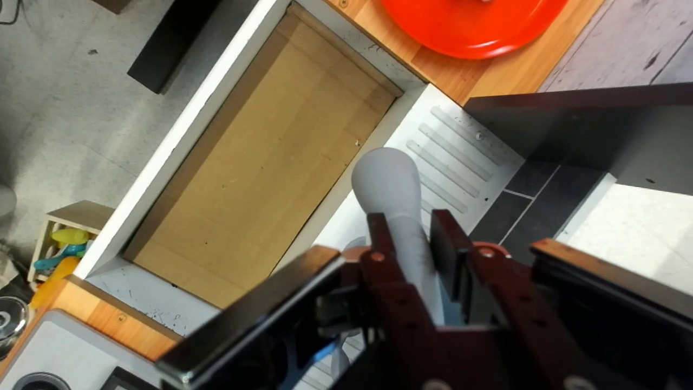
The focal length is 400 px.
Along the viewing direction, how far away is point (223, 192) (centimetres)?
42.1 centimetres
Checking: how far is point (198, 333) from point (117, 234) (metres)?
0.315 metres
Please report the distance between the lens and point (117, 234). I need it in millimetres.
357 millimetres
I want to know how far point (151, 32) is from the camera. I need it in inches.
31.7 inches
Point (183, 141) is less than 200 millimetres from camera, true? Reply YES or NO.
NO
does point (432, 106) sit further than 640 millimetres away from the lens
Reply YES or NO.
NO
